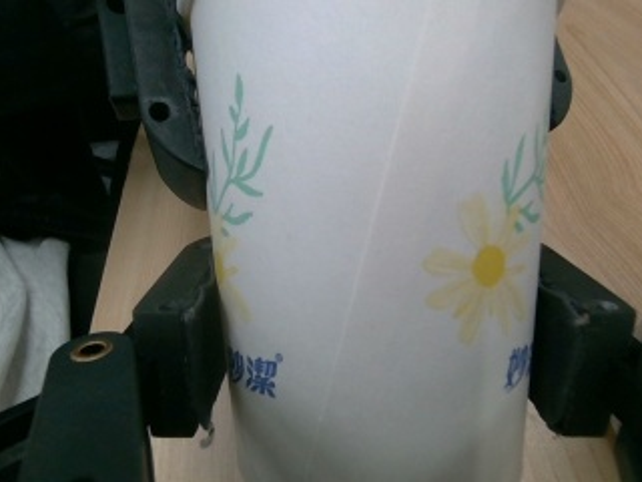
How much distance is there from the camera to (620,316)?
6.5cm

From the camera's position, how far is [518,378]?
0.230 feet

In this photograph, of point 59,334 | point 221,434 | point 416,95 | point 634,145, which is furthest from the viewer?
point 59,334

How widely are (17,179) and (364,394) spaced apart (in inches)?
13.83

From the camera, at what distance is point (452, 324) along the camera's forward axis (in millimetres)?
62

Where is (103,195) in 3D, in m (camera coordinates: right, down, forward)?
(-0.181, -0.038, 0.364)

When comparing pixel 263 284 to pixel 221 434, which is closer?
pixel 263 284

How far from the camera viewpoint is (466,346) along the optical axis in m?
0.063

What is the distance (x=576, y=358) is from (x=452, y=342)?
0.069 feet

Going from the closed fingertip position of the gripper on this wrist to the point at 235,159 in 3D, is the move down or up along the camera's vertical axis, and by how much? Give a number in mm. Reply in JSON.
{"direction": "up", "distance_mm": 18}

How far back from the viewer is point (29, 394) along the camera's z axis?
0.741 feet

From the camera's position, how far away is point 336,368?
0.206ft

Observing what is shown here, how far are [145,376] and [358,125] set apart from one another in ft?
0.160

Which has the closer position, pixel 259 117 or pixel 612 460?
pixel 259 117

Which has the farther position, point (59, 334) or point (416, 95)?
point (59, 334)

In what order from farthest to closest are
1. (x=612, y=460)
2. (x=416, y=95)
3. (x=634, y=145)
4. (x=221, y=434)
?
(x=634, y=145)
(x=221, y=434)
(x=612, y=460)
(x=416, y=95)

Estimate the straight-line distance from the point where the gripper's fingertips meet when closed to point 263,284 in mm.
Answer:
50

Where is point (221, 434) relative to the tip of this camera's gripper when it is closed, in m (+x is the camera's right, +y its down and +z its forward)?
(-0.054, 0.079, 0.079)

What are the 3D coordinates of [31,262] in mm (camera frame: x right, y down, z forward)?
(-202, 15, 305)

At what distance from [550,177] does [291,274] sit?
22.3cm

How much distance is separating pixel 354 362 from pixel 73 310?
29.6 centimetres

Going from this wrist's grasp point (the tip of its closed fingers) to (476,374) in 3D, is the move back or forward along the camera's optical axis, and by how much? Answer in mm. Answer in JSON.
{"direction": "back", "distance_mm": 47}

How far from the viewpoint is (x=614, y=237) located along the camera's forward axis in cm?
20.7

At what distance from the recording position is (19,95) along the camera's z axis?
0.280 meters

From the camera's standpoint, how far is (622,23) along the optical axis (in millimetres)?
310

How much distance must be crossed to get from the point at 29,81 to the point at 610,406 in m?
0.335

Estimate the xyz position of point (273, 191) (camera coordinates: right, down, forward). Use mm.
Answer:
(-7, -7, 62)
